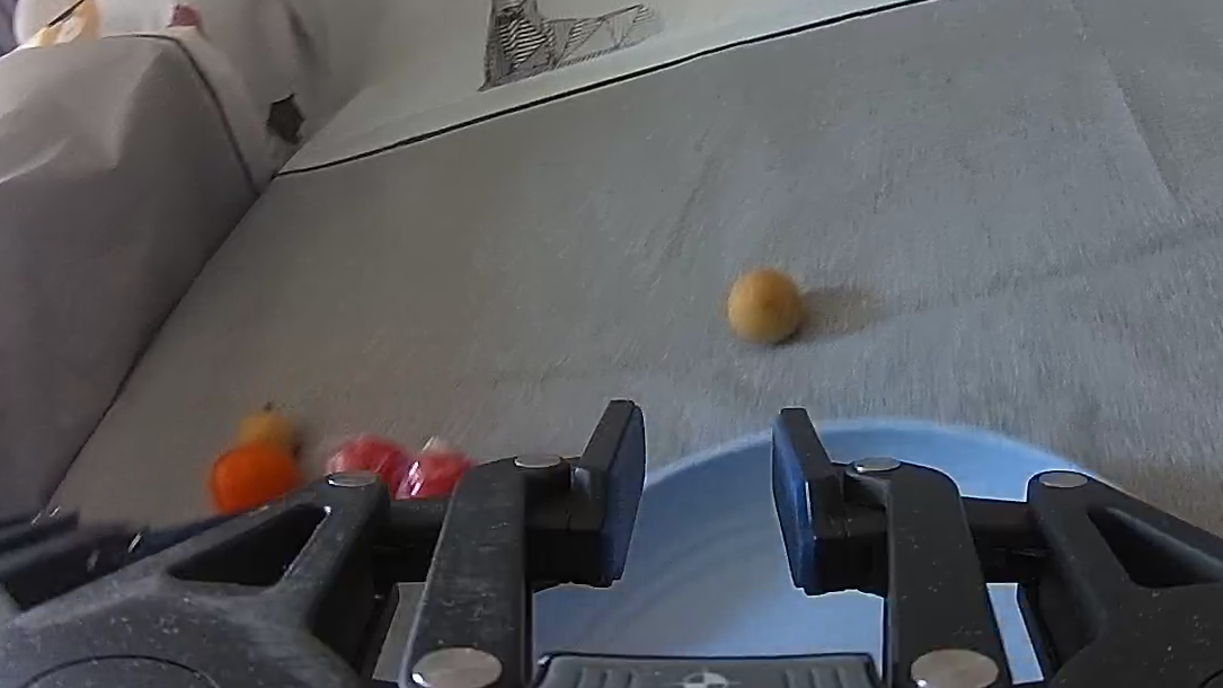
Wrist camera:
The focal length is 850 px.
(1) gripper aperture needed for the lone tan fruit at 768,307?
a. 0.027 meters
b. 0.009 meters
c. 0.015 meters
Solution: a
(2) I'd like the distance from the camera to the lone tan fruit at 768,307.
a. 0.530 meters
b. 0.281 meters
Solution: b
